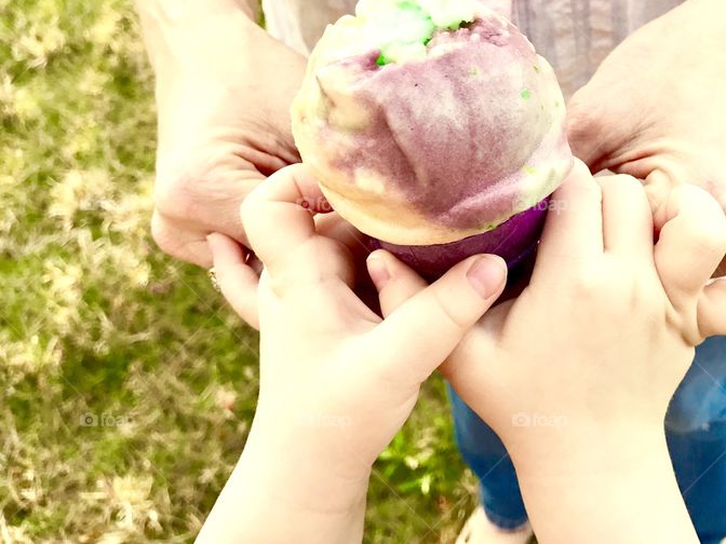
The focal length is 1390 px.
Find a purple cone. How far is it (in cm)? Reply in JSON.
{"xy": [491, 243], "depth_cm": 37.0}
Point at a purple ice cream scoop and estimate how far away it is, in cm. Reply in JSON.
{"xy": [432, 126], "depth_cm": 31.9}
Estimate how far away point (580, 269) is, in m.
0.37
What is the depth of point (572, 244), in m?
0.37
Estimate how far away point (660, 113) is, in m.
0.42
